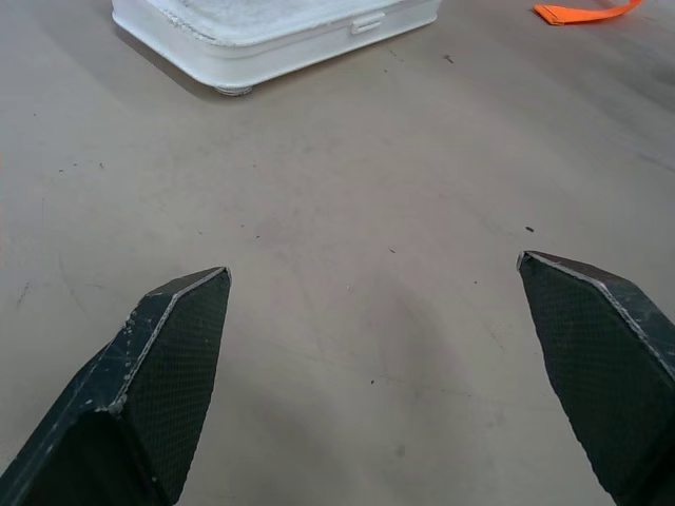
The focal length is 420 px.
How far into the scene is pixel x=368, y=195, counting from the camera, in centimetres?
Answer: About 17.5 centimetres from the camera.
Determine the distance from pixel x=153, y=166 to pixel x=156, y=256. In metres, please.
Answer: Approximately 0.044 metres.
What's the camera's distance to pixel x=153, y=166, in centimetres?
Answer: Maybe 16.1 centimetres.
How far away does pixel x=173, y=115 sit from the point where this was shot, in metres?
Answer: It's about 0.181 metres away.
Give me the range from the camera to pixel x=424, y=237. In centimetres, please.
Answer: Somewhere near 16.7 centimetres.
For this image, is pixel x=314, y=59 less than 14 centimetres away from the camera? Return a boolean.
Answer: False
